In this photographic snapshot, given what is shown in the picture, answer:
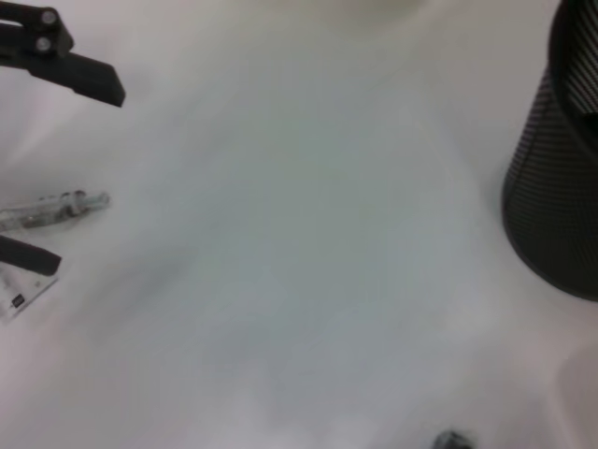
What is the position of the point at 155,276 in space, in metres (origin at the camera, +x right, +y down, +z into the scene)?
(-0.068, 0.023, 0.258)

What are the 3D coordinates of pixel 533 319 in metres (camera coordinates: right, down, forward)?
(0.089, 0.037, 0.223)

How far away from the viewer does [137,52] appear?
302 millimetres

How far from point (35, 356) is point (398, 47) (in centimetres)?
22.1

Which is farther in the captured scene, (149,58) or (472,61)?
(149,58)

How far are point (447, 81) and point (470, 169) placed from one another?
0.046 m

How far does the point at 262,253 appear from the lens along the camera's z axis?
0.253 metres

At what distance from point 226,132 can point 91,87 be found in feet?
0.268

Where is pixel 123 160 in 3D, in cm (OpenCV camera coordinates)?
(-9.0, -3.2, 28.2)

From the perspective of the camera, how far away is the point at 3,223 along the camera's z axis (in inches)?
11.03

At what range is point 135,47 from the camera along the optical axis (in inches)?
11.96

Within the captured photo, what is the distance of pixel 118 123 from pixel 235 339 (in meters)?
0.129

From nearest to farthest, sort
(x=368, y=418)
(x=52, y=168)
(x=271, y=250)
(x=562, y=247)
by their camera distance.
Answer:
1. (x=562, y=247)
2. (x=368, y=418)
3. (x=271, y=250)
4. (x=52, y=168)

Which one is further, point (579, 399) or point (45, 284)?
point (45, 284)

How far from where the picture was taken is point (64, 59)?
0.653 ft

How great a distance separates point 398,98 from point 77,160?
0.162 metres

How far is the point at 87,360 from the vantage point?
25.1 cm

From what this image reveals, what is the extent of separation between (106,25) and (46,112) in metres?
0.058

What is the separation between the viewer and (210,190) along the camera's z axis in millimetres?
268

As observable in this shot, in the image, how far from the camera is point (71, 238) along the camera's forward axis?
0.273 metres

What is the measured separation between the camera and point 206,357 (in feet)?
0.794

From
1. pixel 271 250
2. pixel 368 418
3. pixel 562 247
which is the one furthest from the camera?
pixel 271 250
